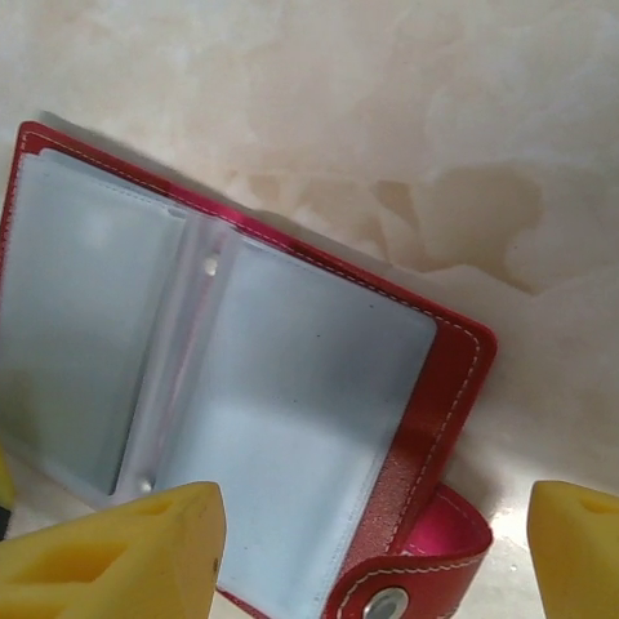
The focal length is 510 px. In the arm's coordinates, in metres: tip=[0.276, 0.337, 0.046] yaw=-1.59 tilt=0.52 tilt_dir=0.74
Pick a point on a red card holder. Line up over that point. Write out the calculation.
Red card holder: at (168, 342)
Where the gripper would land: (421, 452)
Offset right in the picture ≈ -0.072 m
Offset up in the picture ≈ 0.025 m
Picture right, in the arm's axes = (cos(yaw), sin(yaw)) = (cos(-1.59), sin(-1.59)) = (-0.019, -1.000)
Picture up, in the arm's axes = (-sin(yaw), cos(yaw)) = (1.000, -0.019)
Move = offset right · picture right + offset up · picture up = -0.072 · (-0.019, -1.000) + 0.025 · (1.000, -0.019) = (0.026, 0.072) m
Target = tip + move = (0.276, 0.337) + (0.026, 0.072) = (0.302, 0.409) m
Distance to move = √(0.026² + 0.072²) = 0.077 m
Lined up already (within 0.02 m)? 0.077 ≥ 0.02, so no
